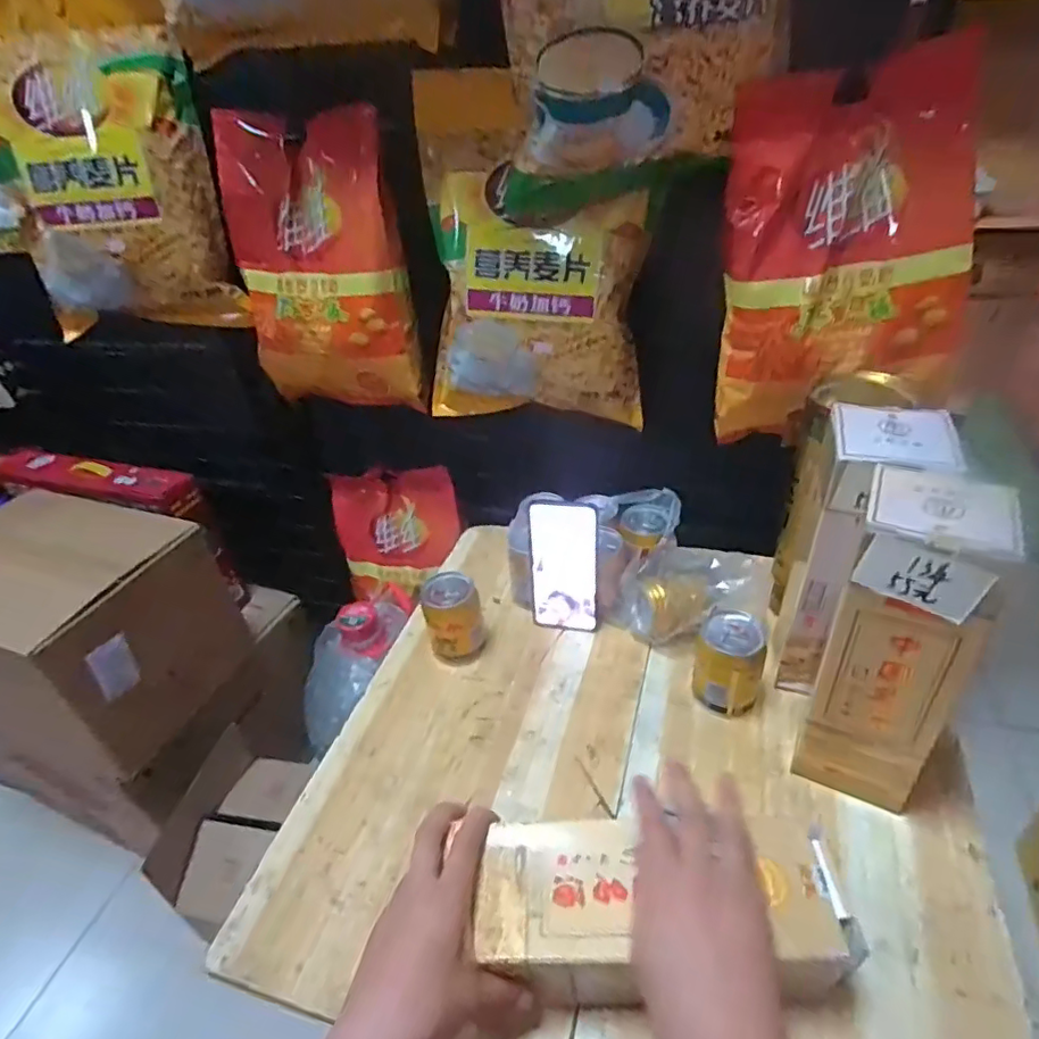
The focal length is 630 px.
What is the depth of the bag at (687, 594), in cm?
69.7
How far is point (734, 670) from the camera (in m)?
0.60
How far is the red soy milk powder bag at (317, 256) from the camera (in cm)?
79.8
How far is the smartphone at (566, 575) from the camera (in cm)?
71.8
